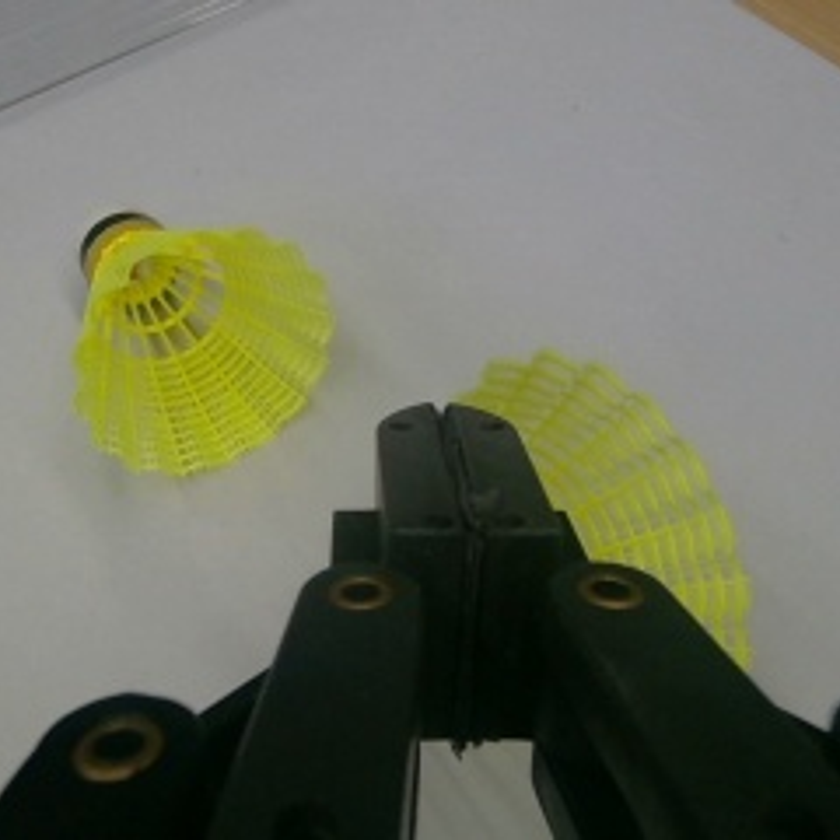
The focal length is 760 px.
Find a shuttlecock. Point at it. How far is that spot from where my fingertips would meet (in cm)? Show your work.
Where the fingertips would meet: at (436, 464), depth ≈ 11.2 cm
Shuttlecock: at (201, 355), depth ≈ 21.4 cm
Ahead = object depth - fingertip depth = 21.4 - 11.2 = 10.2 cm
Right of the fingertips ≈ -5.8 cm
Down from the fingertips ≈ -2.5 cm
Total distance = sqrt(ahead^2 + right^2 + down^2) = sqrt(10.2^2 + (-5.8)^2 + (-2.5)^2) = 12.0 cm
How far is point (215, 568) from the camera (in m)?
0.189
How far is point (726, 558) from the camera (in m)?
0.183
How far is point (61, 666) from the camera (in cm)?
17.8
